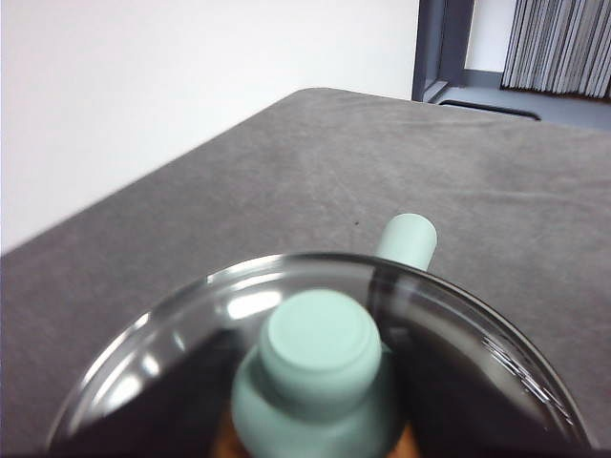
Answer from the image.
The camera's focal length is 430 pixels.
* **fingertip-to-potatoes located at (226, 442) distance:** 38 millimeters
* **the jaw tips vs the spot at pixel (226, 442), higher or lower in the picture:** higher
